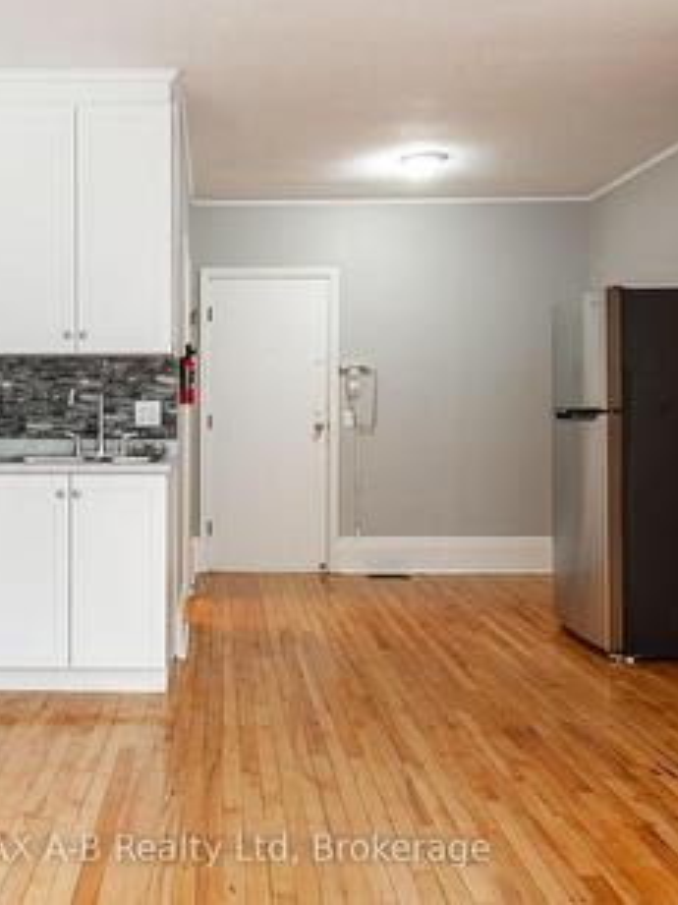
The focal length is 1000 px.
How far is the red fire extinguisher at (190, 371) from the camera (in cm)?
491.4
